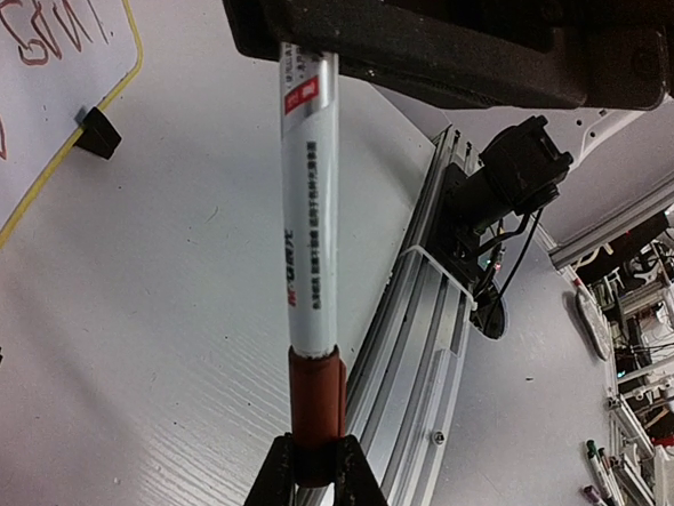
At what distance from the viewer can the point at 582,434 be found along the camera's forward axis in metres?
0.433

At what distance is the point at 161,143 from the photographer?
265 millimetres

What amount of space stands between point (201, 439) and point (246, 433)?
0.028m

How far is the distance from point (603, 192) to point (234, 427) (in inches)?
25.20

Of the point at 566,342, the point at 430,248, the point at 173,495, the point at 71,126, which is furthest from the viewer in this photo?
the point at 566,342

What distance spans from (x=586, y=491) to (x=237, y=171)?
1.854ft

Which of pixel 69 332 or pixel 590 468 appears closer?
pixel 69 332

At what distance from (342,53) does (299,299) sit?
43 mm

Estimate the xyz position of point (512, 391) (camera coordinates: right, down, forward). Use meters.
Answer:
(0.187, 0.146, 0.368)

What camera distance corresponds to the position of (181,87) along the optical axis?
30.3 cm

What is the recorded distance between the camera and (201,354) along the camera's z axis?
213 millimetres

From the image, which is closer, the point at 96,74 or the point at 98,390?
the point at 98,390

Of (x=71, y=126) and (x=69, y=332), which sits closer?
(x=69, y=332)

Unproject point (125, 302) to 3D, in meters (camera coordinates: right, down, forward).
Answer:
(-0.121, 0.028, 0.199)

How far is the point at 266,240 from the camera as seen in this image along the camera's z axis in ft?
0.933

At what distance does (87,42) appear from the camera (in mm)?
191

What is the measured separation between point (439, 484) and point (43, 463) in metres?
0.263

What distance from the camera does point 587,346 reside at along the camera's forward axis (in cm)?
57.5

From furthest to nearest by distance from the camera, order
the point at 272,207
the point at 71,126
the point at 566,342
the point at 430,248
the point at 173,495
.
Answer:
1. the point at 566,342
2. the point at 430,248
3. the point at 272,207
4. the point at 71,126
5. the point at 173,495

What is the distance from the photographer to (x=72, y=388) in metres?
0.159

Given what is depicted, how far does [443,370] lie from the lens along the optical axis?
31.2 centimetres

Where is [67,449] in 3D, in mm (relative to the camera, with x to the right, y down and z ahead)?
(-131, 98, 143)

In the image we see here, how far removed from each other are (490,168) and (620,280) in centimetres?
368.3
